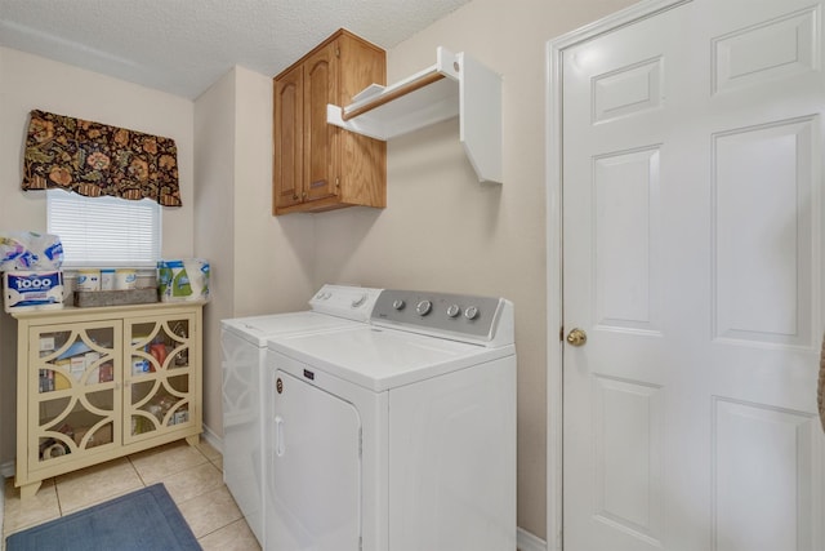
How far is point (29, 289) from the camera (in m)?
2.029
